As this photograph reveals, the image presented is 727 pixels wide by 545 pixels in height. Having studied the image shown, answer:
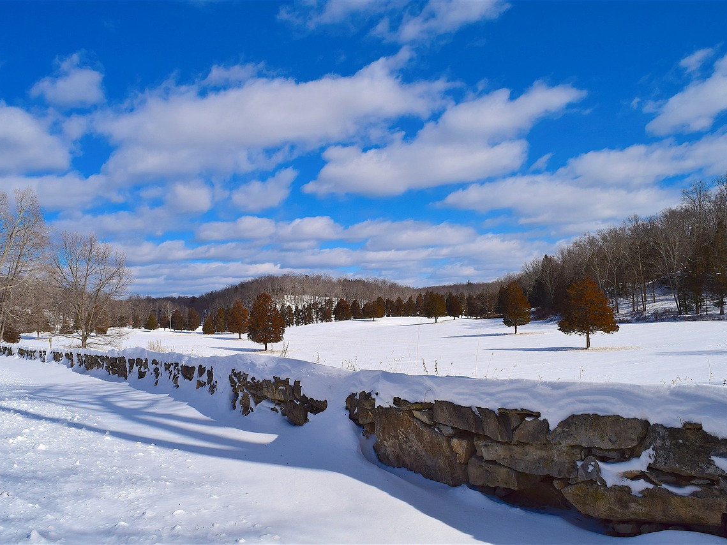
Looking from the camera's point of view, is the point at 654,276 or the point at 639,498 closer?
the point at 639,498

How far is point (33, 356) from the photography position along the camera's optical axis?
59.2 feet

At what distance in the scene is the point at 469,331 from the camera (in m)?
41.9

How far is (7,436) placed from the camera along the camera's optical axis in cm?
566

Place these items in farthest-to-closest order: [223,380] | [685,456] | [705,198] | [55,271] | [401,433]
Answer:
1. [705,198]
2. [55,271]
3. [223,380]
4. [401,433]
5. [685,456]

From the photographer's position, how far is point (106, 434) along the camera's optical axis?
589 centimetres

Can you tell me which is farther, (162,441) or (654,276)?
(654,276)

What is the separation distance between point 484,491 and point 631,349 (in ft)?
59.5

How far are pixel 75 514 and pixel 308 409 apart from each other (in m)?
2.95

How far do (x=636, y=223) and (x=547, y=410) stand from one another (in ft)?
217

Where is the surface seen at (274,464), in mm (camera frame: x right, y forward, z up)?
(-982, 4784, -2127)

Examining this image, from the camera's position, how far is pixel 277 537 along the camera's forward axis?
10.2 ft

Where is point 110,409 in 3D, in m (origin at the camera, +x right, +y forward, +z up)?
(-4.52, 7.67, -2.45)

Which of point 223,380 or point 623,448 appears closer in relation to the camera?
point 623,448

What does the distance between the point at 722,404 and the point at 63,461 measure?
6.06 m

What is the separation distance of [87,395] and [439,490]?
8337 millimetres

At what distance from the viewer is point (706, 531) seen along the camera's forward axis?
294 cm

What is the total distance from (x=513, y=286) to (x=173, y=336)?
36.2 metres

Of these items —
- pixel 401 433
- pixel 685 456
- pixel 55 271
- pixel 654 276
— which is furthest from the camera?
pixel 654 276

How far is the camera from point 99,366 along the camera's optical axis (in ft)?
42.7

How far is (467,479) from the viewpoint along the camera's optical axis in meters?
4.14

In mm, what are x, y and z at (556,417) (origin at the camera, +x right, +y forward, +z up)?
(1542, 3516, -1160)

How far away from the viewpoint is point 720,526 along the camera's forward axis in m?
2.90
